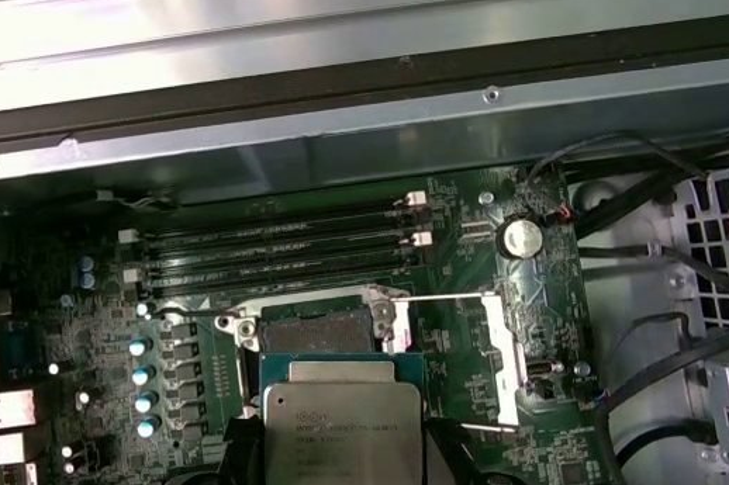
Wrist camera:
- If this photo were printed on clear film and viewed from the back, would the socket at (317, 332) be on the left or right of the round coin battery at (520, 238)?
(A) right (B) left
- A
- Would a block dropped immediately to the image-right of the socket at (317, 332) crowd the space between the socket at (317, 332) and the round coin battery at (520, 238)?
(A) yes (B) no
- A
